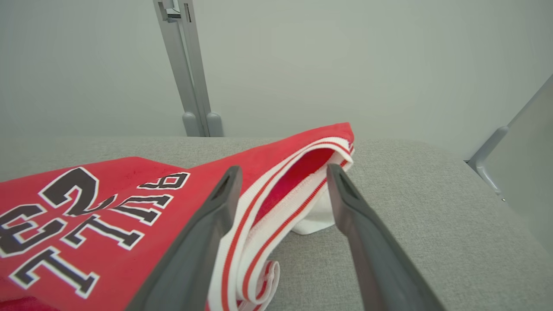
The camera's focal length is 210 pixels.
Q1. Work out how far the point at x=97, y=52 is from the camera's viewpoint. Measure in mm.
A1. 482

Q2. When you look at this photo, can you tell me which of the two, the point at x=466, y=213 or the point at x=79, y=56, is positioned farther away from the camera that took it?
A2. point at x=79, y=56

Q3. Please report the distance between the lens and the point at x=435, y=204. Measure in mm.
A3. 266

